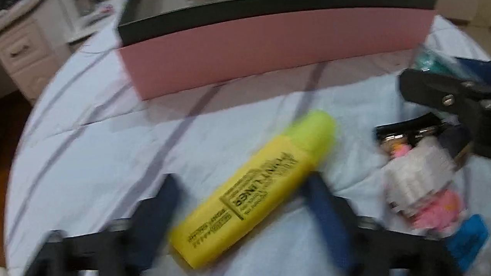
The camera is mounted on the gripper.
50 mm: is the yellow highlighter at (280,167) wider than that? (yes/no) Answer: No.
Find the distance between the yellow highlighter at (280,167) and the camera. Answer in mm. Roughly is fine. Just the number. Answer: 107
